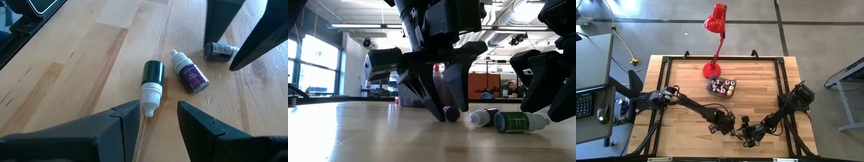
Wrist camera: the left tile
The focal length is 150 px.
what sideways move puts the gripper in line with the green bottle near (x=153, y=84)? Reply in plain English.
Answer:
0.5 centimetres left, approximately.
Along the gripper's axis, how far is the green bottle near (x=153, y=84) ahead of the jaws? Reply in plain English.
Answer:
Approximately 1.7 centimetres.
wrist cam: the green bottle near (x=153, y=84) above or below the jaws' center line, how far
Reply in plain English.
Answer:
Moving 1.1 centimetres up aligns it.
